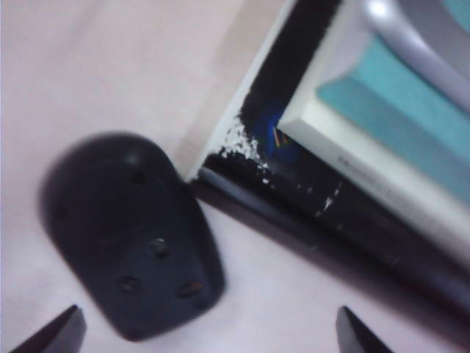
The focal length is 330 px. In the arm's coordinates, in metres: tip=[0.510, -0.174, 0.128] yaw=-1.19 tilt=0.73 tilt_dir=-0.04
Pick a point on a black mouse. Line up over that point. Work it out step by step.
Black mouse: pixel (121, 216)
Spot straight below the gripper: (176, 282)
Error right in the image ≈ -0.025 m
Error up in the image ≈ 0.027 m
Image right, in the arm's axes = (cos(yaw), sin(yaw)) = (cos(-1.19), sin(-1.19)) = (0.372, -0.928)
Image up, in the arm's axes = (-sin(yaw), cos(yaw)) = (0.928, 0.372)
Move = error right · image right + error up · image up = -0.025 · (0.372, -0.928) + 0.027 · (0.928, 0.372) = (0.016, 0.033) m
Target = tip + move = (0.510, -0.174) + (0.016, 0.033) = (0.526, -0.141) m
Distance to move = √(0.016² + 0.033²) = 0.037 m
Lined up already (within 0.02 m)? 0.037 ≥ 0.02, so no
